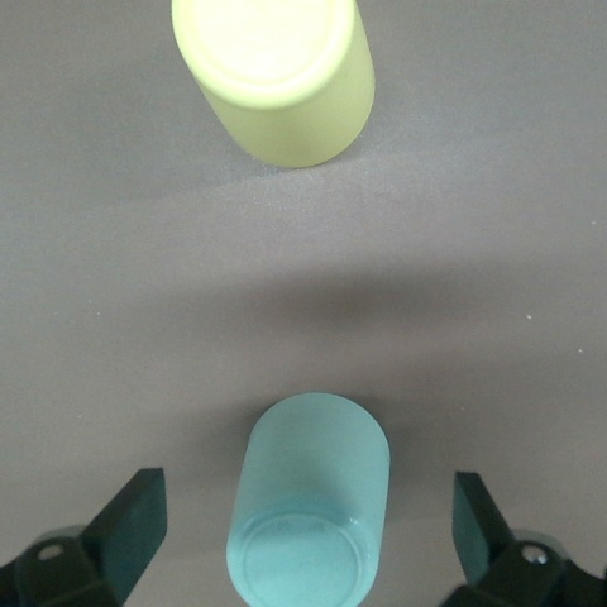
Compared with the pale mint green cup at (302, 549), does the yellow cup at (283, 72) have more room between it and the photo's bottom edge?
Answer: yes
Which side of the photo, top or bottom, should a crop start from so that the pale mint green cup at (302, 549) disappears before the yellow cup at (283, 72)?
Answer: bottom
